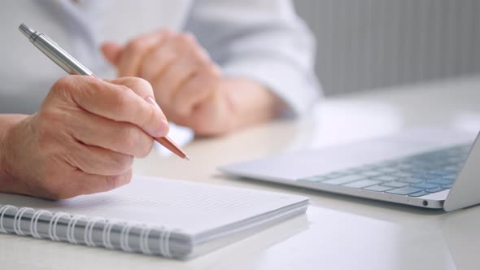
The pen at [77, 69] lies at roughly sixty centimetres from the camera.
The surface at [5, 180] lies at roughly sixty-one centimetres from the camera.
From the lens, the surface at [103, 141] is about fifty-six centimetres away.
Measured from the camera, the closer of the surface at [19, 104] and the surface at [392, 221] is the surface at [392, 221].
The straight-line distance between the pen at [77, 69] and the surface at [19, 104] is twenty-eight centimetres.
